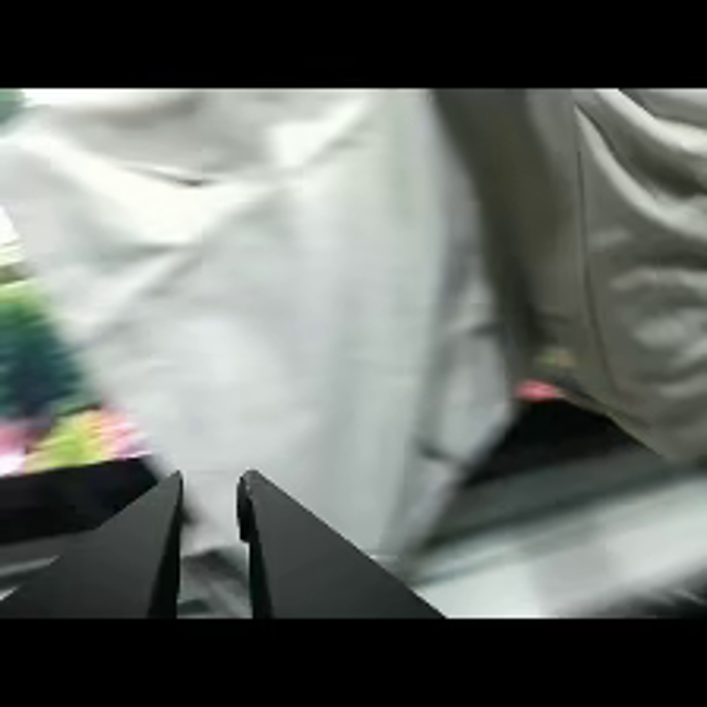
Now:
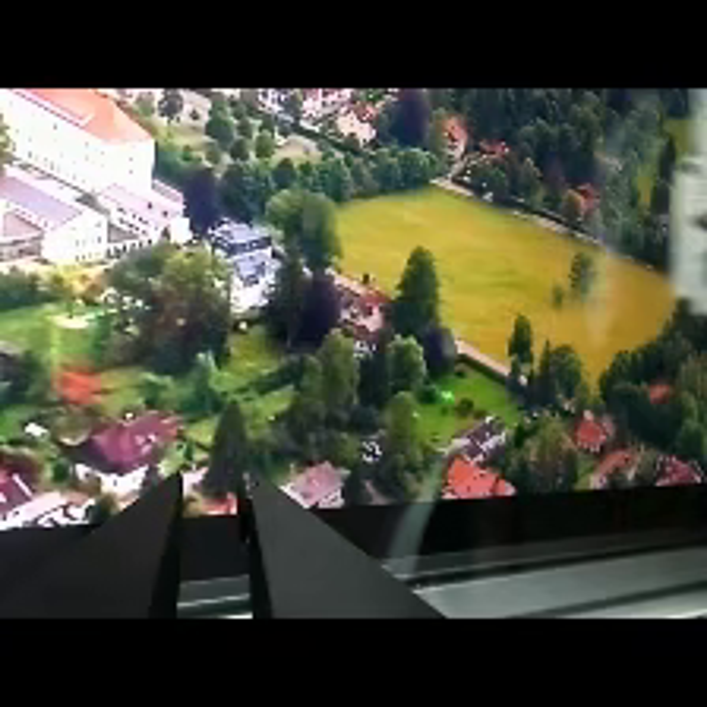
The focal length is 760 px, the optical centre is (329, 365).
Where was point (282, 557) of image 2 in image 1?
on the gripper
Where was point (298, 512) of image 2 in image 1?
on the gripper
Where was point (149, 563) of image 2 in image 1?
on the gripper
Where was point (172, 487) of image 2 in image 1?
on the gripper
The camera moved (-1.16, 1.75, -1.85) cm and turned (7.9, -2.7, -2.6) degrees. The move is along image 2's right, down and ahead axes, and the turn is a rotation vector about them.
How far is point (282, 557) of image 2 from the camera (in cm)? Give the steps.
Same point in image 1: it moves with the camera, so can't triangulate
Depth by eye ≈ 11.8 cm
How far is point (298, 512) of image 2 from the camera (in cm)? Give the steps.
Same point in image 1: it moves with the camera, so can't triangulate
Depth by eye ≈ 13.8 cm
